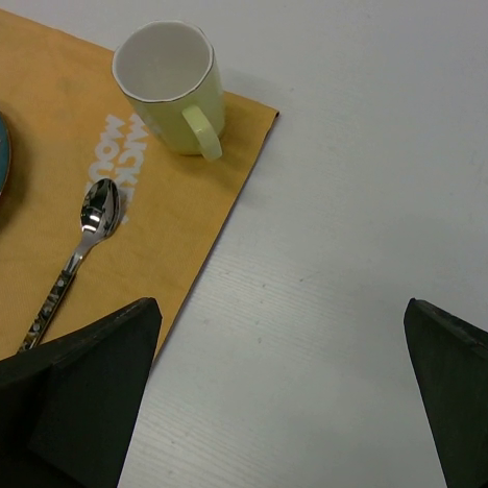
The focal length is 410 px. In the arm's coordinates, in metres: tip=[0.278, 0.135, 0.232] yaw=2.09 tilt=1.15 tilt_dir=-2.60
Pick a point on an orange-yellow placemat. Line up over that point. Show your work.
Orange-yellow placemat: pixel (77, 132)
Going straight down, the gripper lands at: (294, 346)
Error right in the image ≈ -0.233 m
Error up in the image ≈ 0.224 m
Image right, in the arm's axes = (cos(yaw), sin(yaw)) = (cos(2.09), sin(2.09)) = (-0.496, 0.868)
Image up, in the arm's axes = (-sin(yaw), cos(yaw)) = (-0.868, -0.496)
Move = error right * image right + error up * image up = -0.233 * (-0.496, 0.868) + 0.224 * (-0.868, -0.496) = (-0.079, -0.313) m
Target = tip + move = (0.278, 0.135) + (-0.079, -0.313) = (0.199, -0.178) m
Distance to move = sqrt((-0.079)^2 + (-0.313)^2) = 0.323 m
Lined up before moving (within 0.02 m)? 0.323 >= 0.02, so no
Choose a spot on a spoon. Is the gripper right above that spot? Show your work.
Spoon: pixel (100, 209)
Going straight down, the gripper lands at: (294, 346)
Error right in the image ≈ -0.186 m
Error up in the image ≈ 0.128 m
Image right, in the arm's axes = (cos(yaw), sin(yaw)) = (cos(2.09), sin(2.09)) = (-0.496, 0.868)
Image up, in the arm's axes = (-sin(yaw), cos(yaw)) = (-0.868, -0.496)
Move = error right * image right + error up * image up = -0.186 * (-0.496, 0.868) + 0.128 * (-0.868, -0.496) = (-0.019, -0.225) m
Target = tip + move = (0.278, 0.135) + (-0.019, -0.225) = (0.259, -0.090) m
Distance to move = sqrt((-0.019)^2 + (-0.225)^2) = 0.226 m
Lined up (within 0.02 m)? 0.226 >= 0.02, so no
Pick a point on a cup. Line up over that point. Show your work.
Cup: pixel (165, 68)
Going straight down, the gripper lands at: (294, 346)
Error right in the image ≈ -0.104 m
Error up in the image ≈ 0.221 m
Image right, in the arm's axes = (cos(yaw), sin(yaw)) = (cos(2.09), sin(2.09)) = (-0.496, 0.868)
Image up, in the arm's axes = (-sin(yaw), cos(yaw)) = (-0.868, -0.496)
Move = error right * image right + error up * image up = -0.104 * (-0.496, 0.868) + 0.221 * (-0.868, -0.496) = (-0.140, -0.200) m
Target = tip + move = (0.278, 0.135) + (-0.140, -0.200) = (0.138, -0.065) m
Distance to move = sqrt((-0.140)^2 + (-0.200)^2) = 0.244 m
Lined up before moving (within 0.02 m)? 0.244 >= 0.02, so no
